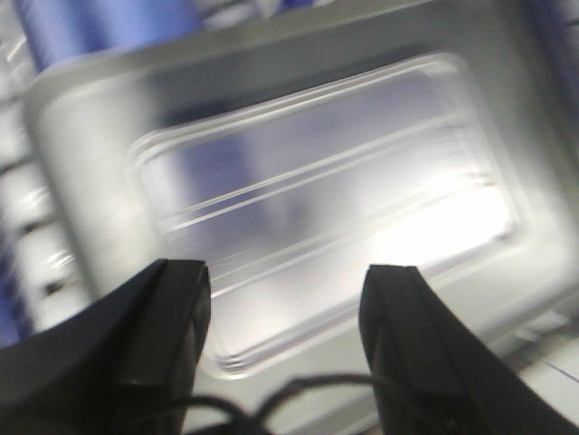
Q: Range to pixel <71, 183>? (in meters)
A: ~0.244 m
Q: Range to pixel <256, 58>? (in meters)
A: ~0.289 m
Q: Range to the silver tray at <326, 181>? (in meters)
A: ~0.300 m
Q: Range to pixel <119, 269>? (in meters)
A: ~0.247 m
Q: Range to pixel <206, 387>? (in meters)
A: ~0.250 m
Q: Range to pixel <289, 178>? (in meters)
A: ~0.292 m
